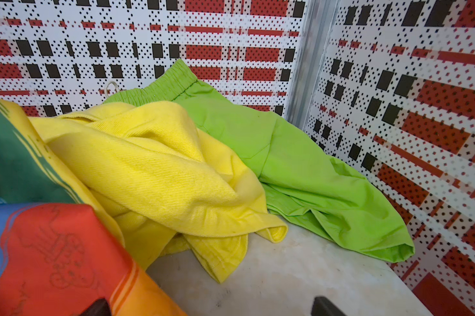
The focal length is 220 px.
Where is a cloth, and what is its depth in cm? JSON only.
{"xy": [318, 191], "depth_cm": 29.4}
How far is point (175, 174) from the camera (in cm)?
16.7
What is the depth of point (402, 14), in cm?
26.7
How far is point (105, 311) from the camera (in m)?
0.09
